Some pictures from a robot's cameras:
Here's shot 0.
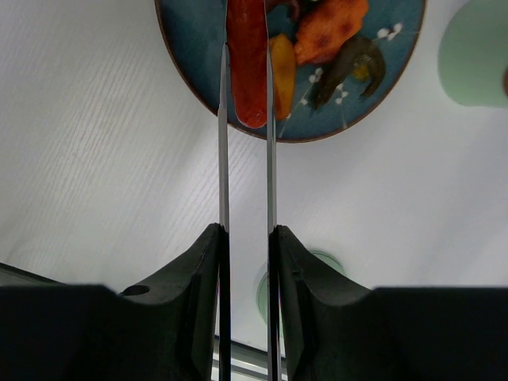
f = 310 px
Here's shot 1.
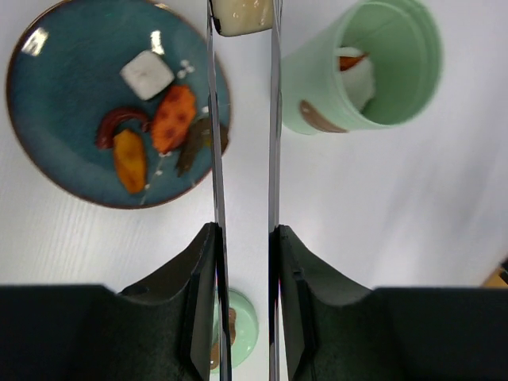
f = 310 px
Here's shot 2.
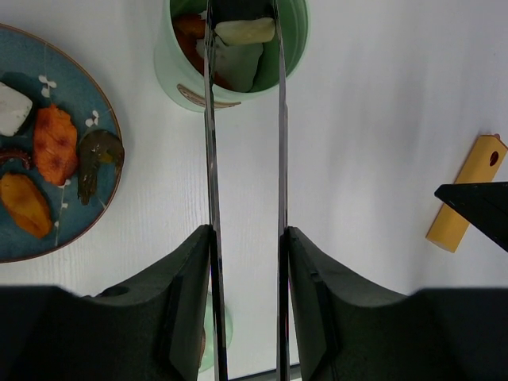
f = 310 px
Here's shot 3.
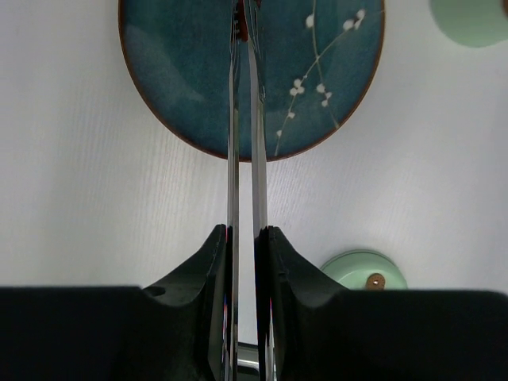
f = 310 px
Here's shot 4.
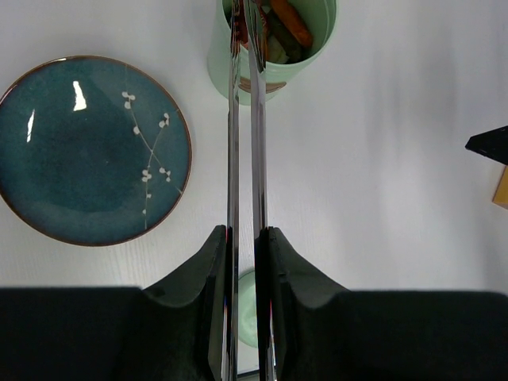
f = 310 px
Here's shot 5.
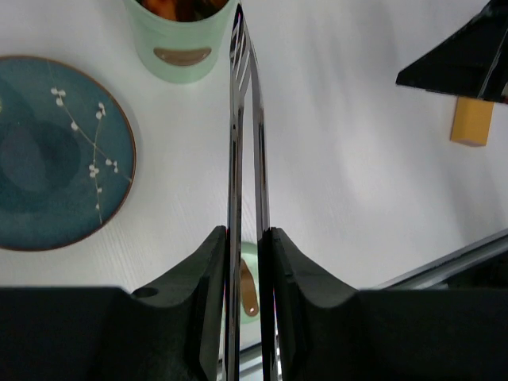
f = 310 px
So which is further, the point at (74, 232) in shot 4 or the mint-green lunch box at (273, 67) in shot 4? The point at (74, 232) in shot 4
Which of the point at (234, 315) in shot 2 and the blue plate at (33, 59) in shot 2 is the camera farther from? The point at (234, 315) in shot 2
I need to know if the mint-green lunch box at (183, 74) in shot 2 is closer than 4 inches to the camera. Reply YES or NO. NO
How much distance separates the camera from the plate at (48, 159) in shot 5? Approximately 14.1 inches
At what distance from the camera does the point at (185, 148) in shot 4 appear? Approximately 14.5 inches
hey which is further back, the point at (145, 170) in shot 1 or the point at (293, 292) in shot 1 The point at (145, 170) in shot 1
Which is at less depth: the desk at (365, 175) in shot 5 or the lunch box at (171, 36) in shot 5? The lunch box
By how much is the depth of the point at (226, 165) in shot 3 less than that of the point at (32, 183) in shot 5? 2.0 inches
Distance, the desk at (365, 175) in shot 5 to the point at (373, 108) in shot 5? Approximately 4.1 inches
